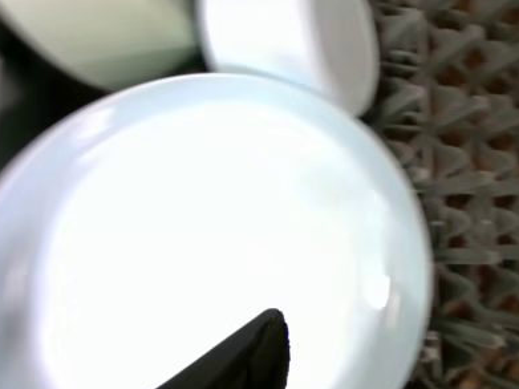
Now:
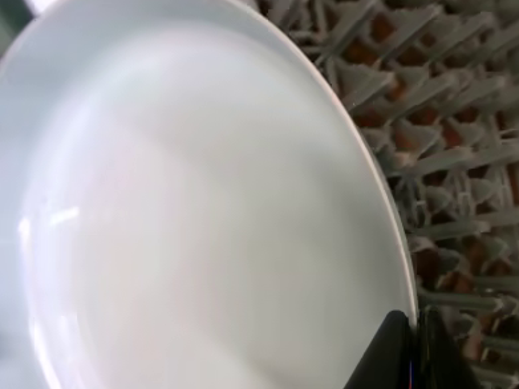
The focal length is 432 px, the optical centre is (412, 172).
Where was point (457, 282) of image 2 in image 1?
[512, 304]
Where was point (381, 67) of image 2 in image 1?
[471, 92]
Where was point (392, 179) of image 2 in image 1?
[465, 197]
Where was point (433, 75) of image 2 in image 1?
[516, 106]
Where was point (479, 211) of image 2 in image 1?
out of view
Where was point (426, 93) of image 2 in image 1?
[508, 122]
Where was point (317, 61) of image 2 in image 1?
[414, 80]
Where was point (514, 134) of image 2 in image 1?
out of view
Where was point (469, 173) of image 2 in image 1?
out of view
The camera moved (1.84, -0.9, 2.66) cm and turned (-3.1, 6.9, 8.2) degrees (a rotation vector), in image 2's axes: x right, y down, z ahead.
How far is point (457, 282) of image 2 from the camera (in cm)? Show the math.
Same point in image 1: (512, 304)
Lens distortion: small
Without the rotation = (512, 304) rotated by (3.1, -6.9, -8.2) degrees = (473, 265)
Shift in y = 265 − 282 = -17 px
Pixels from centre = 265 − 172 = 93 px
Depth = (focal length × move down − pixels from centre × move ahead) ÷ shift = (432 × (-0.9) − 93 × 2.66) ÷ (-17) = (-388.8 − 247.38) ÷ (-17) = -636.18 ÷ (-17) = 37.4 cm
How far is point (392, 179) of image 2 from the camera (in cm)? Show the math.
Same point in image 1: (465, 197)
Lens distortion: small
Without the rotation = (465, 197) rotated by (3.1, -6.9, -8.2) degrees = (414, 170)
Shift in x = 414 − 392 = 22 px
Pixels from centre = 414 − 412 = 2 px
Depth = (focal length × move right − pixels from centre × move ahead) ÷ shift = (432 × 1.84 − 2 × 2.66) ÷ 22 = (794.88 − 5.32) ÷ 22 = 789.56 ÷ 22 = 35.9 cm
